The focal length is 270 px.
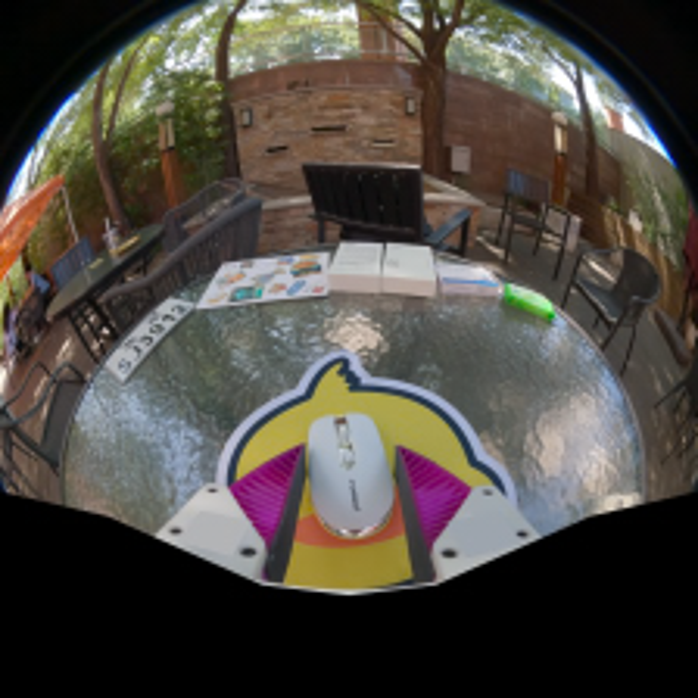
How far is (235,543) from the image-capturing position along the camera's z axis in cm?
6.4

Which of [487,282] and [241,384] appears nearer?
[241,384]

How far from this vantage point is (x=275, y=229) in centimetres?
208.1

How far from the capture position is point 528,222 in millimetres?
1751

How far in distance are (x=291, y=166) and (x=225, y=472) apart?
4023mm

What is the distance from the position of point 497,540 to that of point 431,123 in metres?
4.217

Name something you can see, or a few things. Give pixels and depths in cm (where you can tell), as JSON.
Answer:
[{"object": "white computer mouse", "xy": [347, 475], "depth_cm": 17.2}, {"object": "round glass table", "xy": [188, 406]}, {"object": "pale strip", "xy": [148, 338], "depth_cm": 32.5}, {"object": "colourful booklet", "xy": [266, 282], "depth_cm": 41.3}]

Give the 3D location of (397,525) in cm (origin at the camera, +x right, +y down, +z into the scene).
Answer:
(3.5, 12.8, 16.5)

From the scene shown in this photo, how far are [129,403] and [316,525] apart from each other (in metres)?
0.263

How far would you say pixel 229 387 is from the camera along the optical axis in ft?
0.867

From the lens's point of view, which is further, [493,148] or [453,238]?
[493,148]

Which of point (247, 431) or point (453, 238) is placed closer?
point (247, 431)

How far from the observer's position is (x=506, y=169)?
323.6 centimetres

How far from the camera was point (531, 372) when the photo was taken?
26.2cm

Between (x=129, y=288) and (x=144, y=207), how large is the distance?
155.67 inches

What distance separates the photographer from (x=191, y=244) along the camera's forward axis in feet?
1.733

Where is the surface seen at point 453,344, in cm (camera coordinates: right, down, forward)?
(12.0, -0.4, 29.9)

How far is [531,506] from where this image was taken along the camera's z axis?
0.157 m
